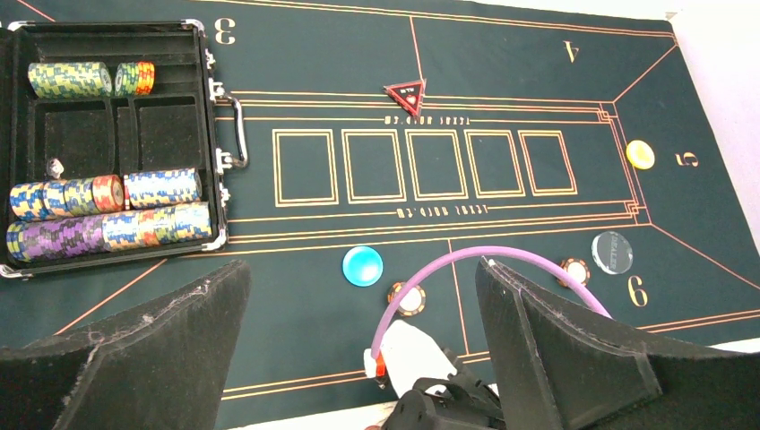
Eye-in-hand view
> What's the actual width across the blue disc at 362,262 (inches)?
2.0 in.
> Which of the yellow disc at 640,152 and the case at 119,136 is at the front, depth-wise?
The case.
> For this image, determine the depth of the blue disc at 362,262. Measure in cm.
48.4 cm.
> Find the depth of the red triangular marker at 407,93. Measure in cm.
57.1 cm.
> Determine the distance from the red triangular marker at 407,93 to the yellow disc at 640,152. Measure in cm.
40.6 cm.
